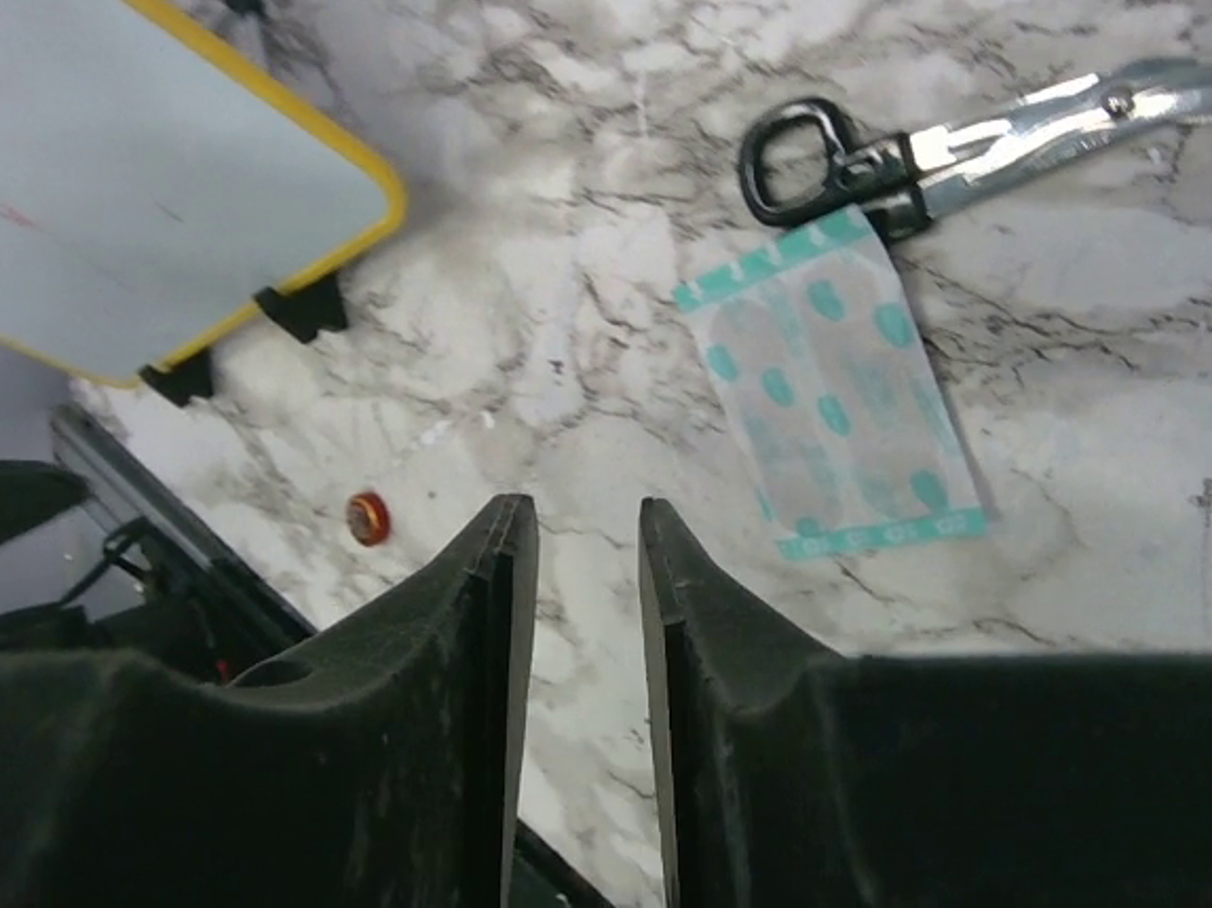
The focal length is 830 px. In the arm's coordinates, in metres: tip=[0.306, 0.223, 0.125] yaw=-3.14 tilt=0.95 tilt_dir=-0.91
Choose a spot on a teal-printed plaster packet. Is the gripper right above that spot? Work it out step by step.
Teal-printed plaster packet: at (805, 328)
Where the gripper would land: (849, 424)
Gap right in the picture ≈ -0.014 m
Gap up in the picture ≈ 0.026 m
Picture right, in the arm's axes = (cos(yaw), sin(yaw)) = (cos(-3.14), sin(-3.14)) = (-1.000, -0.002)
Picture up, in the arm's axes = (-sin(yaw), cos(yaw)) = (0.002, -1.000)
Move = gap right × picture right + gap up × picture up = -0.014 × (-1.000, -0.002) + 0.026 × (0.002, -1.000) = (0.014, -0.026) m
Goal = tip + move = (0.306, 0.223) + (0.014, -0.026) = (0.320, 0.197) m
Length of the move = √(0.014² + (-0.026)²) = 0.030 m
Lined up (within 0.02 m)? 0.030 ≥ 0.02, so no
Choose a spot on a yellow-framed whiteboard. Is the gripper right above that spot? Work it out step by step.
Yellow-framed whiteboard: at (134, 180)
Where the gripper would land: (849, 424)
Gap right in the picture ≈ -0.244 m
Gap up in the picture ≈ 0.078 m
Picture right, in the arm's axes = (cos(yaw), sin(yaw)) = (cos(-3.14), sin(-3.14)) = (-1.000, -0.002)
Picture up, in the arm's axes = (-sin(yaw), cos(yaw)) = (0.002, -1.000)
Move = gap right × picture right + gap up × picture up = -0.244 × (-1.000, -0.002) + 0.078 × (0.002, -1.000) = (0.244, -0.078) m
Goal = tip + move = (0.306, 0.223) + (0.244, -0.078) = (0.550, 0.145) m
Length of the move = √(0.244² + (-0.078)²) = 0.256 m
Lined up (within 0.02 m)? 0.256 ≥ 0.02, so no
